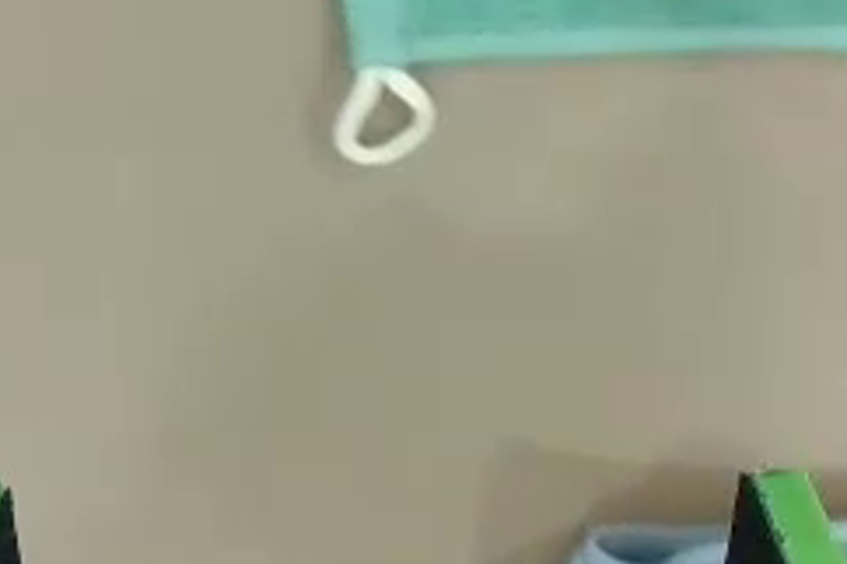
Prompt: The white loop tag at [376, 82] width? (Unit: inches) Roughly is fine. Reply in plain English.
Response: Edge to edge, the white loop tag at [376, 82] spans 1 inch.

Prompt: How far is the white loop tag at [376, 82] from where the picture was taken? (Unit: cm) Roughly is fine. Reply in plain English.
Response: The white loop tag at [376, 82] is at a depth of 36 centimeters.

